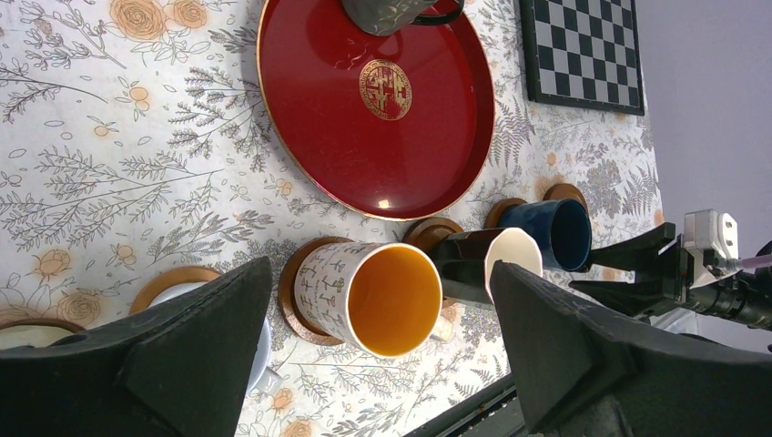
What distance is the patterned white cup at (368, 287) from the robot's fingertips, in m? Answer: Measured at the fingertips, my distance to the patterned white cup at (368, 287) is 0.239 meters.
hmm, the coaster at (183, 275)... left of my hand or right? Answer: Compared with the jaws, the coaster at (183, 275) is off to the left.
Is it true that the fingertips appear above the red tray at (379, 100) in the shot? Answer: No.
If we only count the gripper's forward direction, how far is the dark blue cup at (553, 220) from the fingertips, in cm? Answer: In the pointing direction, the distance still to close between the jaws and the dark blue cup at (553, 220) is 25.0 centimeters.
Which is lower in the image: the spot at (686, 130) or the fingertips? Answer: The fingertips are lower in the image.
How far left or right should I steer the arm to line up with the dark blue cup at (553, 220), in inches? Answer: The off-center distance of the dark blue cup at (553, 220) from the gripper centerline is 8.7 inches to the right.
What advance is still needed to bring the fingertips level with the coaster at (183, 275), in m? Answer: In the pointing direction, the distance still to close between the jaws and the coaster at (183, 275) is 0.096 meters.
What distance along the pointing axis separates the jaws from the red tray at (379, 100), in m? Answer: For the fingertips to be even with the red tray at (379, 100), the arm must advance 0.307 meters.
